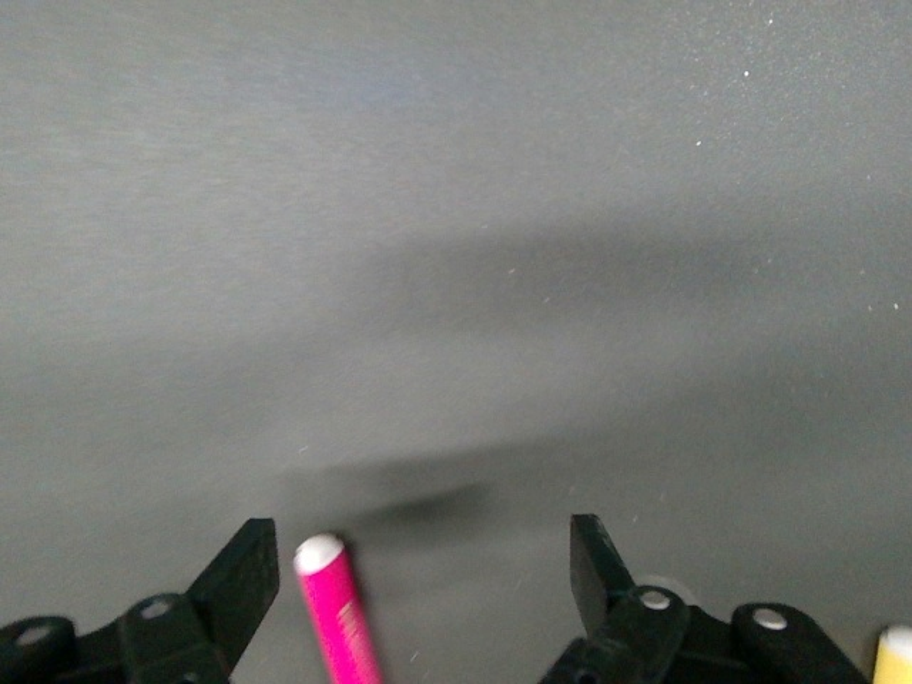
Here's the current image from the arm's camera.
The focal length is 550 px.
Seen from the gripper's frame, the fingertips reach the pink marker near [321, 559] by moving four centimetres left, one centimetre down and three centimetres forward.
